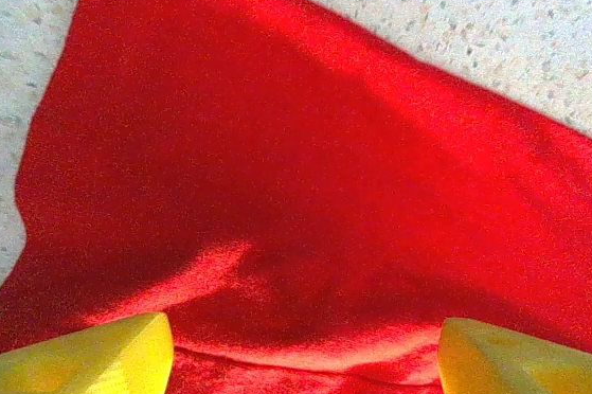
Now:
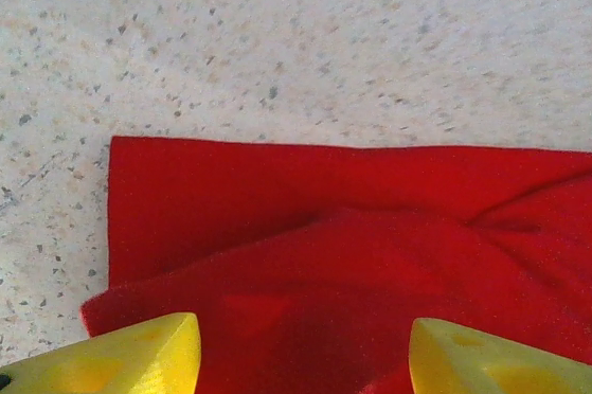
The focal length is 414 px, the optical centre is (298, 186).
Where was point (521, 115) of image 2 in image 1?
out of view
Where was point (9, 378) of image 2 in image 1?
on the gripper
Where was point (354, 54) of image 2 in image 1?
out of view
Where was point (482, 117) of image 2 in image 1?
out of view
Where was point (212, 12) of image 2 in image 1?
[469, 52]
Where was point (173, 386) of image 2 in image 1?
on the gripper
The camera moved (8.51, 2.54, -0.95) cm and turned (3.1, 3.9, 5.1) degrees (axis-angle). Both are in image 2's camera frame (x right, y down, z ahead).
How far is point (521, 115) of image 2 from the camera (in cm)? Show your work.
In image 1: out of view, so can't triangulate
Depth by eye ≈ 22.0 cm
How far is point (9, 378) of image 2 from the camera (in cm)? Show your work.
In image 1: it moves with the camera, so can't triangulate
Depth by eye ≈ 6.4 cm
